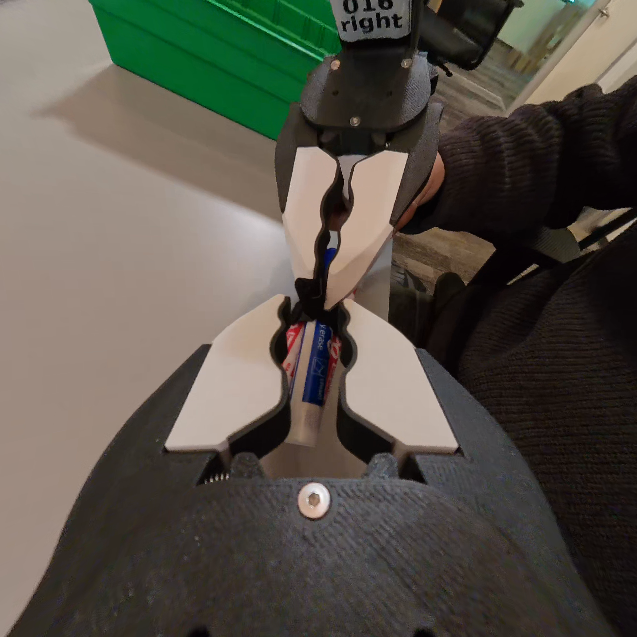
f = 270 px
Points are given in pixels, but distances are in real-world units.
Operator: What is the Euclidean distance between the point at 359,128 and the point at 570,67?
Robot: 3918 millimetres.
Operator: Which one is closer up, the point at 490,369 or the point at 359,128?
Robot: The point at 359,128.
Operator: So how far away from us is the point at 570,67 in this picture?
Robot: 2449 millimetres.
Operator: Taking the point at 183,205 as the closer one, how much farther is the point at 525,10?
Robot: 2967 millimetres.
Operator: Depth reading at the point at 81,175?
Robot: 240 millimetres.
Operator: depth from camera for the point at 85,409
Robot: 165 millimetres.
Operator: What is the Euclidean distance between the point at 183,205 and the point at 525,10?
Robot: 5365 millimetres.
